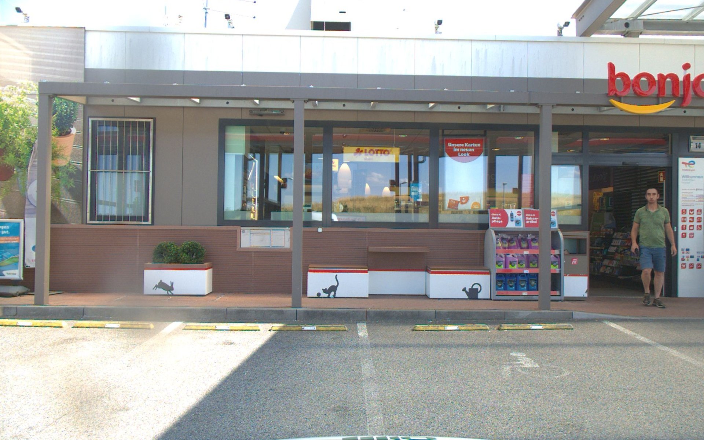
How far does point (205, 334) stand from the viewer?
24.3 ft

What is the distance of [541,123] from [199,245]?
20.4ft

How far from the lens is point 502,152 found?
1543cm

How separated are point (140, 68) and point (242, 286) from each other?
398 cm

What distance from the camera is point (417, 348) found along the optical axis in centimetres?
677

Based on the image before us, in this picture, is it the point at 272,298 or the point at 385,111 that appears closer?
the point at 272,298

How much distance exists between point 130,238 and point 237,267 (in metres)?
1.88

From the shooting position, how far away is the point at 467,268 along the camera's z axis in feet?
32.1

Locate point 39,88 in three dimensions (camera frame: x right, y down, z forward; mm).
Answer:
(-5410, -2071, 10057)

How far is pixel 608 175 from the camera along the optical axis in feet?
55.3

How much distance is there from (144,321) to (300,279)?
108 inches

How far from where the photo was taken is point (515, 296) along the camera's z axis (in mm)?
9629

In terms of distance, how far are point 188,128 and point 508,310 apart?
5998 mm

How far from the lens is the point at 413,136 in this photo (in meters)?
12.9

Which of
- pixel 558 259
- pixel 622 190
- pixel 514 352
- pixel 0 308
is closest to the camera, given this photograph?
pixel 514 352

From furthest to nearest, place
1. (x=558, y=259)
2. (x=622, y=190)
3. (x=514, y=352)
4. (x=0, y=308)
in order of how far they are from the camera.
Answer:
(x=622, y=190) > (x=558, y=259) > (x=0, y=308) > (x=514, y=352)

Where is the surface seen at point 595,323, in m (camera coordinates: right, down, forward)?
(3.29, 1.40, 8.18)

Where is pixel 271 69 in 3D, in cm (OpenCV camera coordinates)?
(-150, -243, 1027)

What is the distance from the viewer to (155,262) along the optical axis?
9860mm

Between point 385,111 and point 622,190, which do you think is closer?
point 385,111

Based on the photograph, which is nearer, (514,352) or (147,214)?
(514,352)

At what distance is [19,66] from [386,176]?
393 inches

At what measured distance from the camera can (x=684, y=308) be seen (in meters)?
9.22
